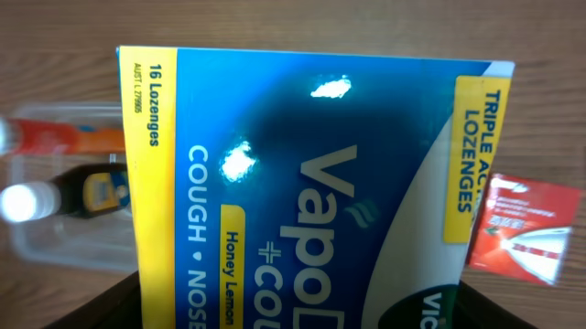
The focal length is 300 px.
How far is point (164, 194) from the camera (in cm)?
6.4
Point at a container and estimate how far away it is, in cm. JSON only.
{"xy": [61, 240], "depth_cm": 36.0}
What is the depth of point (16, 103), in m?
0.361
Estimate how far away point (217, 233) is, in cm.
6.4
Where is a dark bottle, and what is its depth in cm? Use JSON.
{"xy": [86, 193], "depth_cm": 27.1}
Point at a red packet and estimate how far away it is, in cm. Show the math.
Position in the image: (526, 217)
Edge pixels: (512, 276), (535, 181)
Size in the image = √((535 − 512)² + (276 − 181)²) = 98 px
Physical size ≈ 8.5 cm
Distance = focal length × physical size ÷ size in the image = 300 × 8.5 ÷ 98 = 26.0 cm
